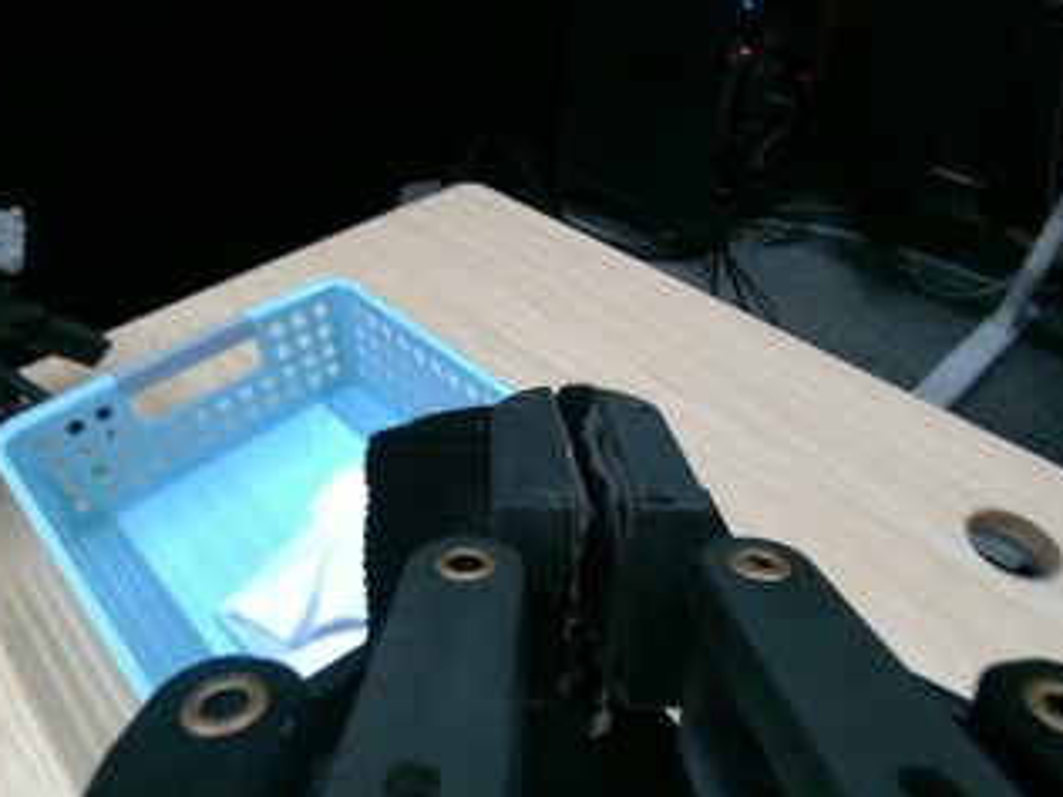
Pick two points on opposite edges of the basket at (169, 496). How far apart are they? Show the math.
Real size ≈ 20.9 cm
Edges: (62, 574), (441, 343)
Apparent size = sqrt((441 - 62)^2 + (574 - 343)^2) = 444 px
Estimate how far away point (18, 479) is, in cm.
33.0
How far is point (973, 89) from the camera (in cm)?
168.5
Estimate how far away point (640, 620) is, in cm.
7.9
